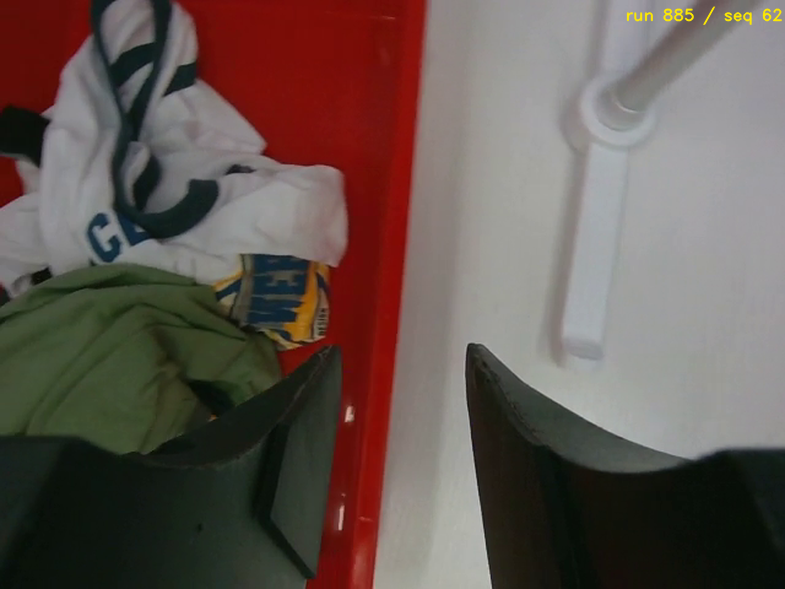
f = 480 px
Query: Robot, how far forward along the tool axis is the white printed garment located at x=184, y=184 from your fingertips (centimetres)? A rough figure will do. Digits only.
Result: 17
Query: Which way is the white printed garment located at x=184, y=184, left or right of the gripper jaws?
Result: left
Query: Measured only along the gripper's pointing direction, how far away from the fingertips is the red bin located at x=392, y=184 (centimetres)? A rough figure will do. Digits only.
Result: 14
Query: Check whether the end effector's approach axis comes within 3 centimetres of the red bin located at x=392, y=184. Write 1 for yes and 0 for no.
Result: 0
